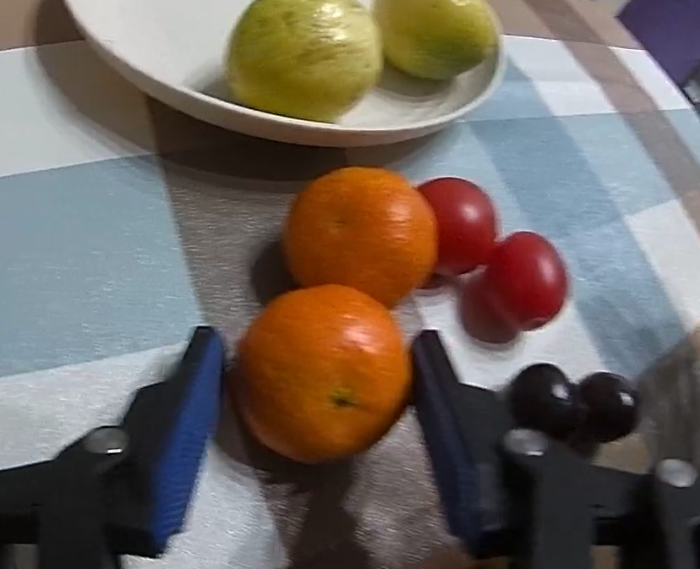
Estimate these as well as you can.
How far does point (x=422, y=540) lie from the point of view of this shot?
13.0 cm.

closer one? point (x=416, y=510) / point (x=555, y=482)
Point (x=555, y=482).

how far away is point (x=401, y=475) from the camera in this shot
13.7 cm.

